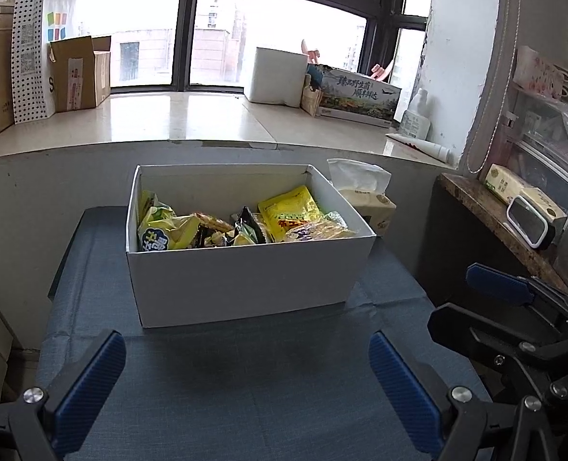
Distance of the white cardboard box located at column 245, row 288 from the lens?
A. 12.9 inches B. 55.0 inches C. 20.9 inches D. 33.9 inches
A. 12.9 inches

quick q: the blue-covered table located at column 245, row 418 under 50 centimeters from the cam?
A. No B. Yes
B. Yes

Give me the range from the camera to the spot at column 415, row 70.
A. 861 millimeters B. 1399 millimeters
A. 861 millimeters

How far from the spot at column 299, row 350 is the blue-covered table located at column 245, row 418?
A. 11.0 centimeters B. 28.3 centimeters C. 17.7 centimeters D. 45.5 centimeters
A. 11.0 centimeters

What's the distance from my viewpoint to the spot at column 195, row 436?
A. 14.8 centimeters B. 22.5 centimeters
B. 22.5 centimeters

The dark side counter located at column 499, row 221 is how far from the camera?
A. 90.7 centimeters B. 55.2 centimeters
B. 55.2 centimeters

